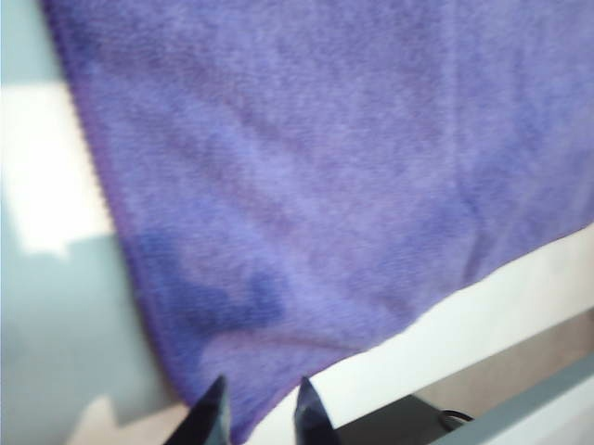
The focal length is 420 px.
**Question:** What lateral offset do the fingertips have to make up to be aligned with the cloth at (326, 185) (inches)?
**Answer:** right by 0.7 in

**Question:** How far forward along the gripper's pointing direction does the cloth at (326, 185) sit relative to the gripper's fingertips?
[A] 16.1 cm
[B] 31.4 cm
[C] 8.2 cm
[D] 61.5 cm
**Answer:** [C]

